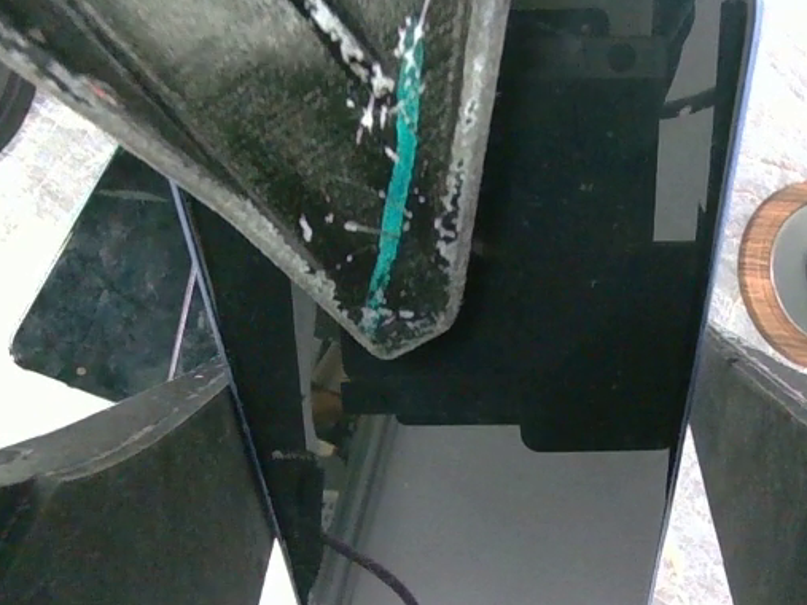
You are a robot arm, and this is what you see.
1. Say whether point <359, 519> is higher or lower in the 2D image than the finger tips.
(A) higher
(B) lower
B
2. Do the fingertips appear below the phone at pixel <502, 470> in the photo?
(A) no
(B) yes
A
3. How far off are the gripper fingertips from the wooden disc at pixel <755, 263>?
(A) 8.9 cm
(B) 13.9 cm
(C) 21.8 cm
C
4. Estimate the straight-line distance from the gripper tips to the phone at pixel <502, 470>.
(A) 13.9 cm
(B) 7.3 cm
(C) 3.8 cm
C
